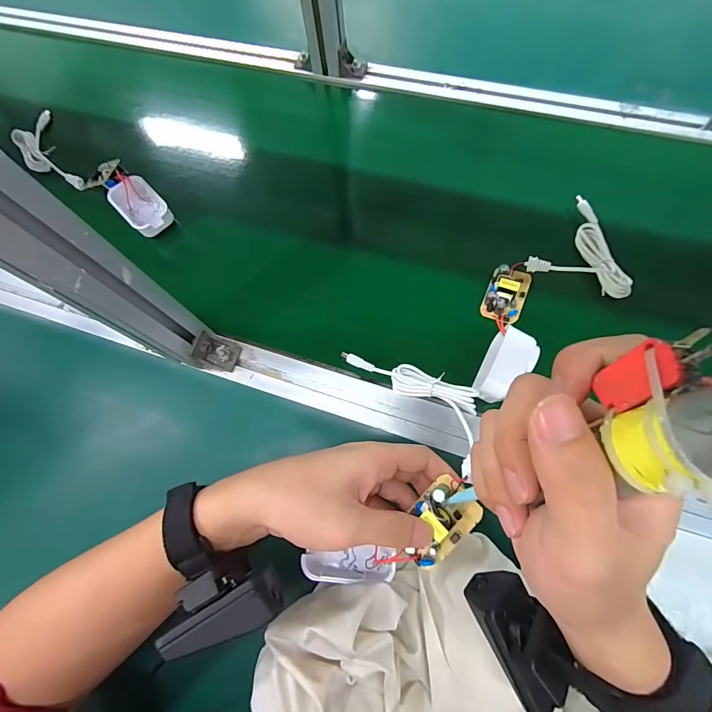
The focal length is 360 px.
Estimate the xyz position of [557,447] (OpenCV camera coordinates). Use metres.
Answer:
(0.067, 0.030, 0.119)

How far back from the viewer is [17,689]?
22.7cm

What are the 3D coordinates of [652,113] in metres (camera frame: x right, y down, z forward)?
(0.376, -0.308, 0.440)

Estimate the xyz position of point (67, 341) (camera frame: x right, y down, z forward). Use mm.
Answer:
(-343, -19, 434)

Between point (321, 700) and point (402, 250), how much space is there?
465 millimetres

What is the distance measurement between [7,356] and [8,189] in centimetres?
33.6

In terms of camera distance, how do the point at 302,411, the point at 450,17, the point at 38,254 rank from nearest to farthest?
the point at 38,254
the point at 302,411
the point at 450,17

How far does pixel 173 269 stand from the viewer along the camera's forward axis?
1.512 ft

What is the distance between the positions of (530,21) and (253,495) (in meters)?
0.81

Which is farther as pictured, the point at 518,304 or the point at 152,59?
the point at 152,59

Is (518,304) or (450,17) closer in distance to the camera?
(518,304)

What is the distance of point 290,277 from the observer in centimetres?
45.3

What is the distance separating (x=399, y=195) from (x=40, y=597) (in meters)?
0.52

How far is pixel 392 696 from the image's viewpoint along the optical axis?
0.816 ft

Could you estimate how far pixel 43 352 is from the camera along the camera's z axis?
42.5 centimetres

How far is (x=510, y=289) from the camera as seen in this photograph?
0.36 m

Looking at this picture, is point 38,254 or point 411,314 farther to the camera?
point 411,314

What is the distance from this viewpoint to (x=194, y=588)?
8.77 inches

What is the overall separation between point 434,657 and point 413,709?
0.115ft

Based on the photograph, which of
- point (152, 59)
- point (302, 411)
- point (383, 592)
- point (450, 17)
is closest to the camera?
point (383, 592)

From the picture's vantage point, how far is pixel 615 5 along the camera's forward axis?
523 mm

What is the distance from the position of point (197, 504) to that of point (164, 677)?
180mm

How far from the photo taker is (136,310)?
27.8 cm
